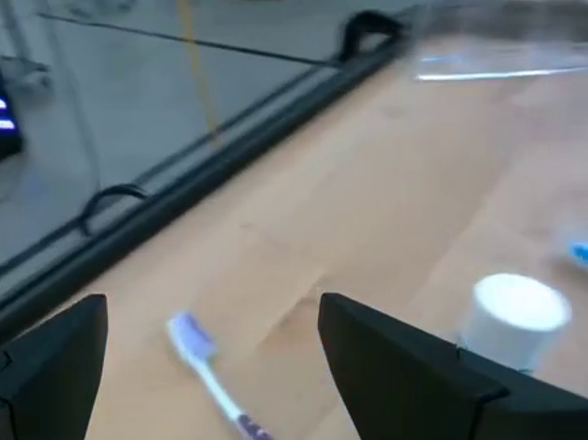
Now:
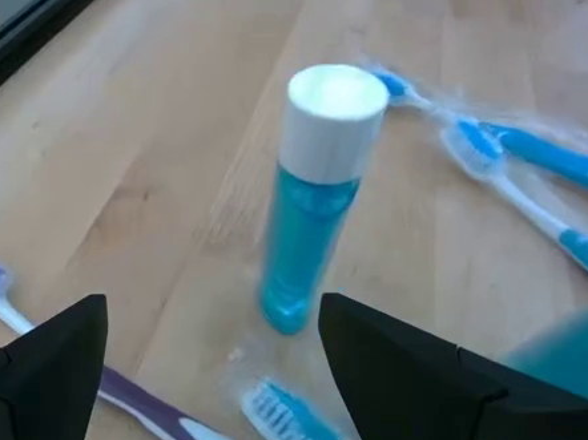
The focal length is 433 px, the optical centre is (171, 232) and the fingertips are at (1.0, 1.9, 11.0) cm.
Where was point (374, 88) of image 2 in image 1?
[553, 306]
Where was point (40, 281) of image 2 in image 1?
[234, 356]
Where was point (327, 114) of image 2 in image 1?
[510, 321]
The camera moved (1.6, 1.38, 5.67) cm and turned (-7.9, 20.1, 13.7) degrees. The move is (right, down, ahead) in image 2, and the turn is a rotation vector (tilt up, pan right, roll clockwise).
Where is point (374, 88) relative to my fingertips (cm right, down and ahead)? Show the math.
In image 1: (553, 306)
Lens distortion: small
Corrected for the turn = (553, 306) rotated by (7.9, -20.1, -13.7) degrees = (339, 179)
Shift in y = 179 - 88 = 91 px
Pixels from centre = 179 - 232 = -53 px
Depth = (focal length × move down - pixels from centre × move ahead) / shift = (433 × 1.38 - (-53) × 5.67) / 91 = (597.54 - (-300.51)) / 91 = 898.05 / 91 = 9.9 cm
Right of the camera = (x - centre x) × depth / focal length = (374 - 171) × 9.9 / 433 = 4.6 cm
Down from the camera = (y - centre y) × depth / focal length = (88 - 232) × 9.9 / 433 = -3.3 cm
From the fingertips = (right, down, depth) - fingertips = (4.6, -3.3, 9.9) - (1.0, 1.9, 11.0) = (3.6, -5.2, -1.1) cm
Would closing now pinch that exact spot? no
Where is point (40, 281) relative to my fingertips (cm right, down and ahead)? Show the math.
In image 1: (234, 356)
Lens distortion: small
Corrected for the turn = (234, 356) rotated by (7.9, -20.1, -13.7) degrees = (102, 294)
Shift in x = 102 - 40 = 62 px
Pixels from centre = 102 - 171 = -69 px
Depth = (focal length × move right - pixels from centre × move ahead) / shift = (433 × 1.6 - (-69) × 5.67) / 62 = (692.8 - (-391.23)) / 62 = 1084.03 / 62 = 17.5 cm
Right of the camera = (x - centre x) × depth / focal length = (40 - 171) × 17.5 / 433 = -5.3 cm
Down from the camera = (y - centre y) × depth / focal length = (281 - 232) × 17.5 / 433 = 2.0 cm
From the fingertips = (right, down, depth) - fingertips = (-5.3, 2.0, 17.5) - (1.0, 1.9, 11.0) = (-6.3, 0.1, 6.5) cm
Would closing now pinch that exact spot? no
